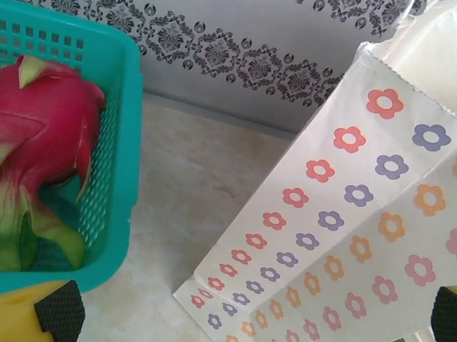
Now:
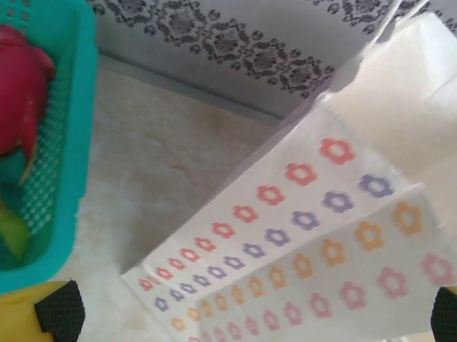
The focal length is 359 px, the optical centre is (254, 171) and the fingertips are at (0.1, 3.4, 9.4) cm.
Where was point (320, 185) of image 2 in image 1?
[371, 148]
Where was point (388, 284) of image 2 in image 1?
out of view
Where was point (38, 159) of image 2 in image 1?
[92, 180]
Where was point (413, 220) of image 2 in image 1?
out of view
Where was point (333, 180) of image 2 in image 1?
[384, 139]
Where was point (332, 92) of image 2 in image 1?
[371, 43]
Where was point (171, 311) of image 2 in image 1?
[225, 328]
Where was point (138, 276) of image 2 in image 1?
[190, 291]
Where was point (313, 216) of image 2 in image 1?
[367, 188]
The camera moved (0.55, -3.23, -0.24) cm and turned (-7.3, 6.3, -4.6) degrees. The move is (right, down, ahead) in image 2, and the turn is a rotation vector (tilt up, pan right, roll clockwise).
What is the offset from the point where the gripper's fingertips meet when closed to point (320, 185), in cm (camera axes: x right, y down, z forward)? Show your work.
In image 1: (371, 148)
Lens distortion: small
Without the rotation = (371, 148) rotated by (7.3, -6.3, 4.6) degrees = (333, 111)
Shift in y = 111 - 185 = -74 px
Pixels from centre = 111 - 171 = -60 px
Depth = (focal length × move down - pixels from centre × move ahead) / shift = (359 × (-3.23) - (-60) × (-0.24)) / (-74) = (-1159.57 - 14.4) / (-74) = -1173.97 / (-74) = 15.9 cm
Right of the camera = (x - centre x) × depth / focal length = (320 - 254) × 15.9 / 359 = 2.9 cm
Down from the camera = (y - centre y) × depth / focal length = (185 - 171) × 15.9 / 359 = 0.6 cm
Offset = (right, down, depth) - fingertips = (2.9, 0.6, 15.9) - (0.1, 3.4, 9.4) = (2.8, -2.8, 6.5) cm
Between the fingers? no
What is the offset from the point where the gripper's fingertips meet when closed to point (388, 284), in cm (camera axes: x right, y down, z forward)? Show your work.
In image 1: out of view, so can't triangulate
Depth by eye ≈ 15.8 cm
Right of the camera = (x - centre x) × depth / focal length = (388 - 254) × 15.8 / 359 = 5.9 cm
Down from the camera = (y - centre y) × depth / focal length = (284 - 171) × 15.8 / 359 = 5.0 cm
Offset = (right, down, depth) - fingertips = (5.9, 5.0, 15.8) - (0.1, 3.4, 9.4) = (5.8, 1.6, 6.4) cm
Between the fingers? no
